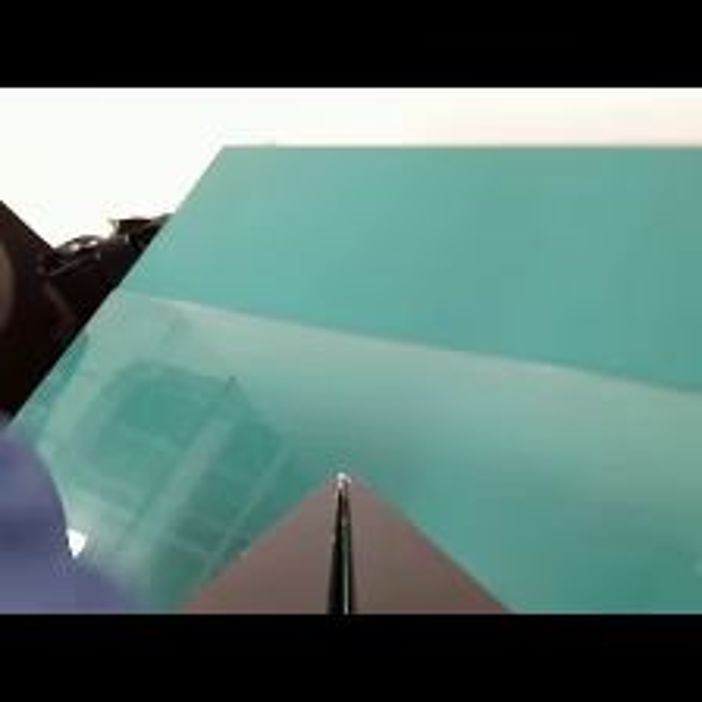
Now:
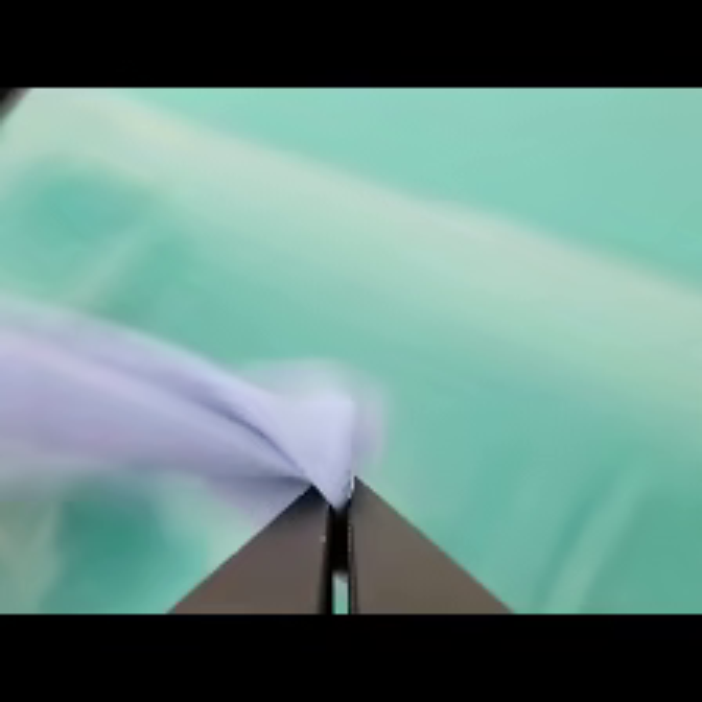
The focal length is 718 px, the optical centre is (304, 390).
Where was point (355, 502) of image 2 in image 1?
on the gripper
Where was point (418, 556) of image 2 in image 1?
on the gripper
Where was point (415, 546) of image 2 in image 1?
on the gripper
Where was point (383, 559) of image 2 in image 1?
on the gripper
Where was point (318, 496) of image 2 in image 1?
on the gripper
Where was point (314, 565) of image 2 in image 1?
on the gripper
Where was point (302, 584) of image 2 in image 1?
on the gripper
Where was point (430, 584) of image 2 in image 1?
on the gripper
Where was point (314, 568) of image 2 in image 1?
on the gripper
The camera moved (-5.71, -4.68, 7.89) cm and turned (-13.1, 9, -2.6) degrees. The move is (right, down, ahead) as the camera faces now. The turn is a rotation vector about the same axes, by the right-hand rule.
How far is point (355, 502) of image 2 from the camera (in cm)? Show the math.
Match in image 1: it moves with the camera, so can't triangulate
Depth ≈ 14.8 cm
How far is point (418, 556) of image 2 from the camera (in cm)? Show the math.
Match in image 1: it moves with the camera, so can't triangulate
Depth ≈ 12.2 cm
